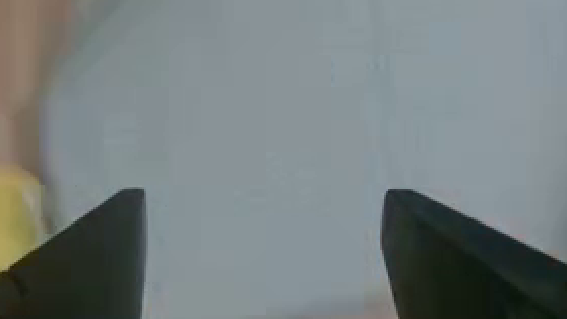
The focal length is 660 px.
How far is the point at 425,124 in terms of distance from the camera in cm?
38.5

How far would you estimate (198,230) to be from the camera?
33.5 centimetres

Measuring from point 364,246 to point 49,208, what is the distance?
0.167 m

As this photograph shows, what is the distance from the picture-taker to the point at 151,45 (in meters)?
0.327

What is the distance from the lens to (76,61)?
0.313m

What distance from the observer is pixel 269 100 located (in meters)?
0.350

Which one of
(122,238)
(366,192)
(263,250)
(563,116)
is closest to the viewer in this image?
(122,238)

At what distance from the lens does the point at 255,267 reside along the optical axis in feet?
1.135

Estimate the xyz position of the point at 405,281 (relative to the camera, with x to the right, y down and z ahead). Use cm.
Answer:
(1.7, 1.7, 10.1)

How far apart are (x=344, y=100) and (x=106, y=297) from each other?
0.979 feet

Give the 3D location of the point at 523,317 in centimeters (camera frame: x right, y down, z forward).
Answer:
(2.4, 1.6, 7.2)

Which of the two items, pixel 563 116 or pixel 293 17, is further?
pixel 563 116

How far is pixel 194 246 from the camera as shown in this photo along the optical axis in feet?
1.096

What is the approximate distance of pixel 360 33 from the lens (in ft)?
1.218

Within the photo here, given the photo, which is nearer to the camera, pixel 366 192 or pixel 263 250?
pixel 263 250

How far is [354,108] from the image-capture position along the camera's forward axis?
369 mm

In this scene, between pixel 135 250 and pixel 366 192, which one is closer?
pixel 135 250

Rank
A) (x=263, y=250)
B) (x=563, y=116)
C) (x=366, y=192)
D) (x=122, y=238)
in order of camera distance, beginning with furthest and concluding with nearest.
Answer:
(x=563, y=116) > (x=366, y=192) > (x=263, y=250) > (x=122, y=238)

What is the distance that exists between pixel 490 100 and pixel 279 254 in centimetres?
15.8

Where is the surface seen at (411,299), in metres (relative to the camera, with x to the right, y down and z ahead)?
(0.018, 0.020, 0.099)

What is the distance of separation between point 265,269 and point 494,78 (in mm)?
179

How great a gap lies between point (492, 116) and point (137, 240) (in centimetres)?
34.3

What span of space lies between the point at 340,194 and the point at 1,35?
19.3 cm
